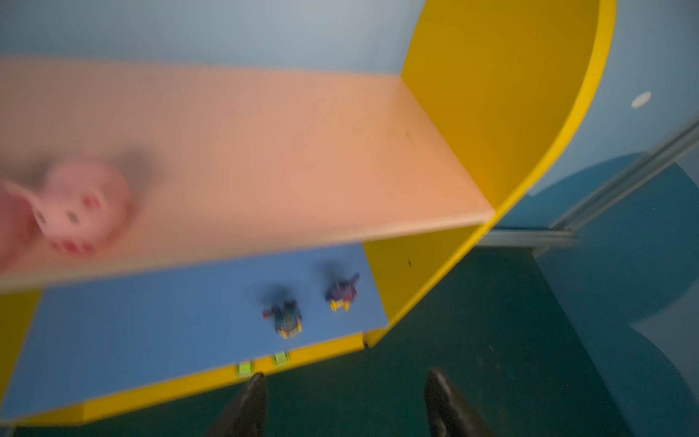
Prompt: Which image half, left or right, should the arm drop a lid in so it is on the other side from the part of the blue board located at 120,334?
Response: Right.

Prompt: If only the left half of the picture were kept, would the part of the blue board located at 120,334 be cropped out?
Response: No.

Prompt: If the gripper moved right, as seen from its wrist camera, would that carry it toward the small pink soft-plastic pig located at 81,205?
Response: No.

